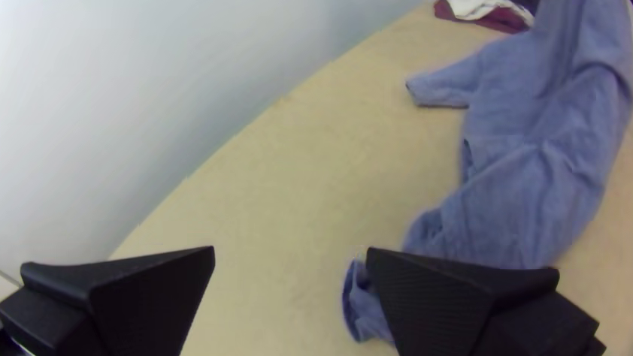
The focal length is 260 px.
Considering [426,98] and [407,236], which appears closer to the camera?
[407,236]

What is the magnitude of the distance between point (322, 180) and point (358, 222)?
0.075 metres

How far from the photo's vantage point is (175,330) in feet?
0.211

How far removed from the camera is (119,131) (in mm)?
411

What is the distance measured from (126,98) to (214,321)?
437 mm

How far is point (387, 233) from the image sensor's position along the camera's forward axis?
0.795 ft

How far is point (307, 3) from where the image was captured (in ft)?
1.645

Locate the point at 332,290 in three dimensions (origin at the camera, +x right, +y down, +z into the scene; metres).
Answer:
(0.017, 0.105, 0.227)

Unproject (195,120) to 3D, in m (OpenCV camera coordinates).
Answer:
(-0.255, -0.126, 0.503)

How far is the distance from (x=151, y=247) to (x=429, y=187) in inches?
16.56

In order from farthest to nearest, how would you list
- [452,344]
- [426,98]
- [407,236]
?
[426,98] > [407,236] > [452,344]

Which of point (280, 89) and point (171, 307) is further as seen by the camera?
point (280, 89)

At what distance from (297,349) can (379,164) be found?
0.706 feet

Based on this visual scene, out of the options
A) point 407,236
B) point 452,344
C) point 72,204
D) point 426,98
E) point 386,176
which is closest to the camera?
point 452,344

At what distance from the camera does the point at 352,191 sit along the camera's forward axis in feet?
0.941

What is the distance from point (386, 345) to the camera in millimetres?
179

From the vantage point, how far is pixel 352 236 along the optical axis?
0.255m

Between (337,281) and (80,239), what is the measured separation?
646 millimetres

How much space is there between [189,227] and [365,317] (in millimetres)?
285

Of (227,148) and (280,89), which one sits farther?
(280,89)

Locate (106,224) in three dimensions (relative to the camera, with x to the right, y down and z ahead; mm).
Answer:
(-507, 111, 470)

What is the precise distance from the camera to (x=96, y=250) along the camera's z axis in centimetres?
47.6

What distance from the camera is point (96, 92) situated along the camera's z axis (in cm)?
34.3
